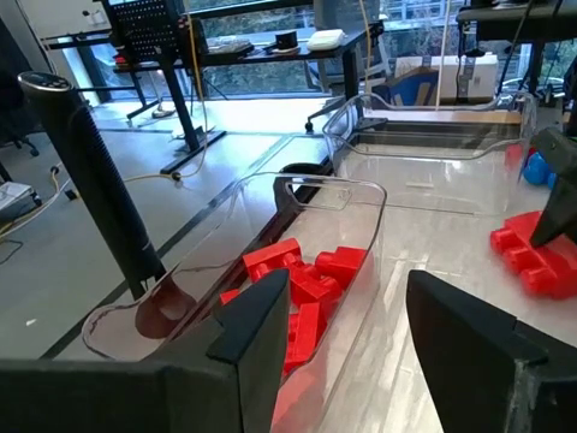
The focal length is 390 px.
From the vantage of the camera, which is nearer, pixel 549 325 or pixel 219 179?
pixel 549 325

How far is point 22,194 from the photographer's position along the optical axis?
8.899 feet

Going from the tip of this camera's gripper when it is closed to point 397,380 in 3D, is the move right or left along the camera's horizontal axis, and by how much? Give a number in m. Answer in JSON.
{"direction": "right", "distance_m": 0.077}

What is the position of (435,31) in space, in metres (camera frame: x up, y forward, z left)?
(1.283, 2.669, -1.025)

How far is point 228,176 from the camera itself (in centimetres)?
265.6

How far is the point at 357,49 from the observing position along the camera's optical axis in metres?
2.170

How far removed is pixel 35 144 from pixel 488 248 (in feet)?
14.567

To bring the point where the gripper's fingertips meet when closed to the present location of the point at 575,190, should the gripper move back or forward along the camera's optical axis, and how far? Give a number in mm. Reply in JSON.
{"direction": "forward", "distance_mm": 216}

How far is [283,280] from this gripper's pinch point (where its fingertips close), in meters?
0.021

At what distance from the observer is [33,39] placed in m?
3.546

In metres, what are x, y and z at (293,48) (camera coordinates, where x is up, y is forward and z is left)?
(0.823, 1.915, -0.028)

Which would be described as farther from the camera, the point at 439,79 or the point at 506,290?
the point at 439,79

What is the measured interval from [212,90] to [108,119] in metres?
1.009

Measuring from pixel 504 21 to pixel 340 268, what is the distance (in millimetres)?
757

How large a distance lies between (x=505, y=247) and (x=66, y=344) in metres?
1.751

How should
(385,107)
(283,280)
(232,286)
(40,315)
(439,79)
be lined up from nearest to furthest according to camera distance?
(283,280) → (232,286) → (385,107) → (40,315) → (439,79)

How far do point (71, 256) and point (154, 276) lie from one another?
97.3cm

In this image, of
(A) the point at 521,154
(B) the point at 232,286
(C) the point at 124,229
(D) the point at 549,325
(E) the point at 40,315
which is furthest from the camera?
(E) the point at 40,315

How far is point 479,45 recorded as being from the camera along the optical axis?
939 millimetres

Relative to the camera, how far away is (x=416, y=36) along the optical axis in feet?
8.961

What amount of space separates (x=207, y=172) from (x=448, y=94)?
1767 mm

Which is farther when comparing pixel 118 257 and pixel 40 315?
pixel 40 315

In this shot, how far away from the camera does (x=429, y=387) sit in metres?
0.085

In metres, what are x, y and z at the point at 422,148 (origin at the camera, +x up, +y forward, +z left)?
(0.115, 0.651, -0.227)

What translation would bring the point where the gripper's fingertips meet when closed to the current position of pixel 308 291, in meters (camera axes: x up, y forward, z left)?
(-0.051, 0.257, -0.005)

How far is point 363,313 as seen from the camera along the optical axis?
0.383 metres

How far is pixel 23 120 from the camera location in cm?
363.4
